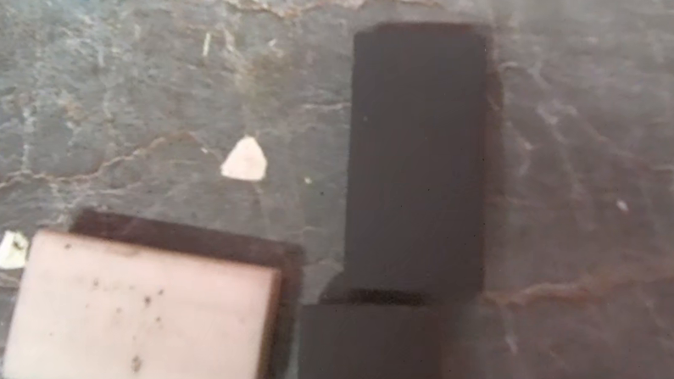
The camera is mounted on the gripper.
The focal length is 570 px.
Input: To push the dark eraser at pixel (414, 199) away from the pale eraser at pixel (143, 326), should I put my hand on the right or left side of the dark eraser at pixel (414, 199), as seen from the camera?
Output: Left.
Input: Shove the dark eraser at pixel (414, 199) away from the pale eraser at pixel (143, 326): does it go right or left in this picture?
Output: Right.
